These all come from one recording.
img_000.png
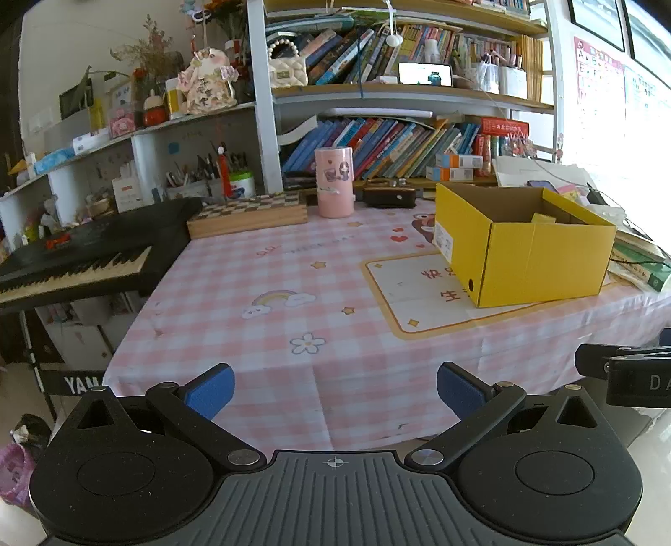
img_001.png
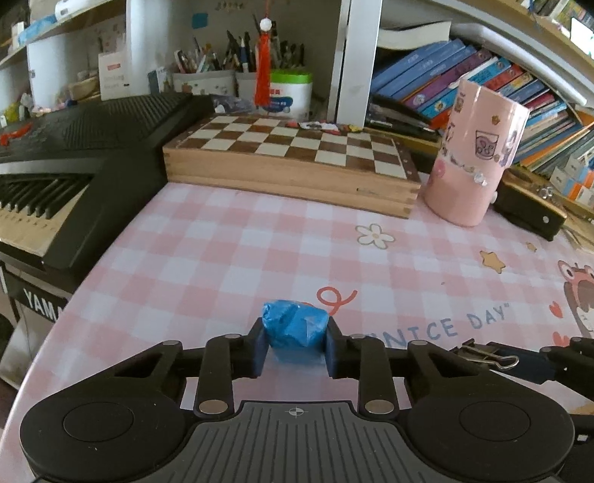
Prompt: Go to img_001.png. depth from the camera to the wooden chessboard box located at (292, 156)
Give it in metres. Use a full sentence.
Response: The wooden chessboard box located at (292, 156) sits 0.277 m from the camera.

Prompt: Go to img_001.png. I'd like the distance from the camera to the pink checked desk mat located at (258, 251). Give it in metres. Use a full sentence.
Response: In camera coordinates, the pink checked desk mat located at (258, 251) has a depth of 0.236 m.

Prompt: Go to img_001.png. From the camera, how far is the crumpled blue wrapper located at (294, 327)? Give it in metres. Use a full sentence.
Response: The crumpled blue wrapper located at (294, 327) appears at a camera distance of 0.124 m.

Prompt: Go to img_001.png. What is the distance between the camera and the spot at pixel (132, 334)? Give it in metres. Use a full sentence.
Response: Relative to the camera, the spot at pixel (132, 334) sits at a depth of 0.164 m.

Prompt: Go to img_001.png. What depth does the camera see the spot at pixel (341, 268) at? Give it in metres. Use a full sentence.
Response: The spot at pixel (341, 268) appears at a camera distance of 0.228 m.

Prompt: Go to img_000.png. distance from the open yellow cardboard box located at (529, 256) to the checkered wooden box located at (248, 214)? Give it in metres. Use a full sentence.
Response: In the real scene, the open yellow cardboard box located at (529, 256) and the checkered wooden box located at (248, 214) are separated by 0.566 m, point to point.

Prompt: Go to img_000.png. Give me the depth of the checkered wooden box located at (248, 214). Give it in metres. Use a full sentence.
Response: The camera depth at the checkered wooden box located at (248, 214) is 0.671 m.

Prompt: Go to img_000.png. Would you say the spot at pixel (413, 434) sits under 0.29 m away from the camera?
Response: no

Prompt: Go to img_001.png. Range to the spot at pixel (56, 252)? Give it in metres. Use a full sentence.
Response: Relative to the camera, the spot at pixel (56, 252) sits at a depth of 0.199 m.

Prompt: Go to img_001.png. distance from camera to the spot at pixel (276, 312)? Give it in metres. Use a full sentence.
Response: Looking through the camera, the spot at pixel (276, 312) is about 0.131 m away.

